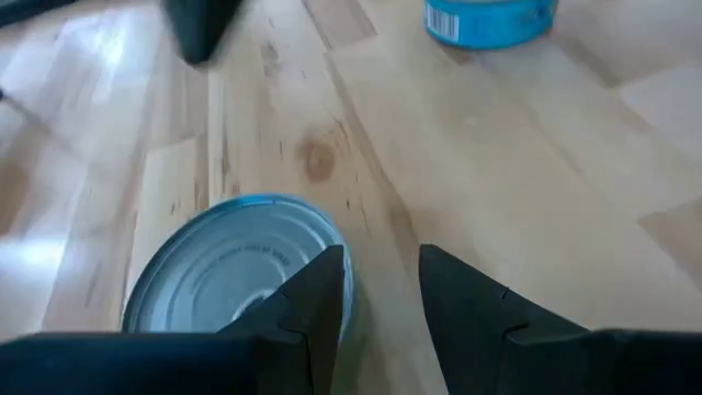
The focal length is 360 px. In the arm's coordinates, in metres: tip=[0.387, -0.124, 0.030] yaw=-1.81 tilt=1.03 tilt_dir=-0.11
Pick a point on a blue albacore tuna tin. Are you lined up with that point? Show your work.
Blue albacore tuna tin: at (468, 23)
Going straight down, the gripper lands at: (400, 309)
Error right in the picture: about 0.056 m
Error up in the picture: about 0.158 m
Picture right, in the arm's axes = (cos(yaw), sin(yaw)) = (cos(-1.81), sin(-1.81)) = (-0.237, -0.972)
Picture up, in the arm's axes = (-sin(yaw), cos(yaw)) = (0.972, -0.237)
Move = error right * picture right + error up * picture up = 0.056 * (-0.237, -0.972) + 0.158 * (0.972, -0.237) = (0.140, -0.092) m
Goal = tip + move = (0.387, -0.124) + (0.140, -0.092) = (0.527, -0.216) m
Length of the move = sqrt(0.140^2 + (-0.092)^2) = 0.168 m
Lined up (within 0.02 m)? 0.168 >= 0.02, so no
